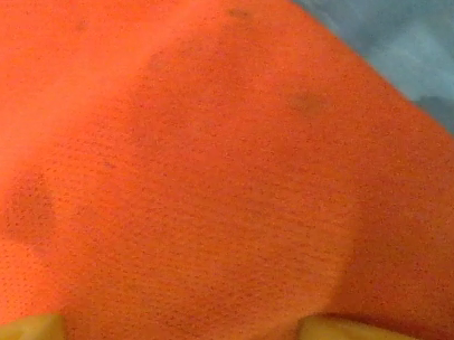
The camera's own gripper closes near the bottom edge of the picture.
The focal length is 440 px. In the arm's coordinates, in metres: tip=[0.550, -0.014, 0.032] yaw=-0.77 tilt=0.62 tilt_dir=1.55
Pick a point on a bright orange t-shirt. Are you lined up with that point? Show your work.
Bright orange t-shirt: at (154, 183)
Spot straight below the gripper: (182, 333)
Offset right in the picture ≈ -0.003 m
Offset up in the picture ≈ 0.032 m
Picture right, in the arm's axes = (cos(yaw), sin(yaw)) = (cos(-0.77), sin(-0.77)) = (0.718, -0.696)
Picture up, in the arm's axes = (-sin(yaw), cos(yaw)) = (0.696, 0.718)
Move = offset right × picture right + offset up × picture up = -0.003 × (0.718, -0.696) + 0.032 × (0.696, 0.718) = (0.020, 0.025) m
Goal = tip + move = (0.550, -0.014) + (0.020, 0.025) = (0.570, 0.011) m
Length of the move = √(0.020² + 0.025²) = 0.032 m
Lined up (within 0.02 m)? 0.032 ≥ 0.02, so no
